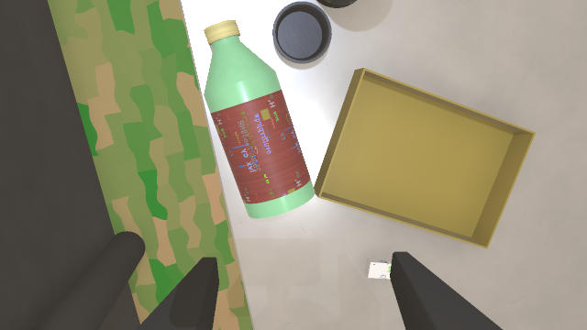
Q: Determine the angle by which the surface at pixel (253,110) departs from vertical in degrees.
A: 85
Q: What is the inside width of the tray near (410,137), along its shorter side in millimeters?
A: 130
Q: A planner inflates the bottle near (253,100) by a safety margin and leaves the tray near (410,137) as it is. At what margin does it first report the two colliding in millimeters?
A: 7
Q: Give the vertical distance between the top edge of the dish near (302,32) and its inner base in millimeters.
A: 15
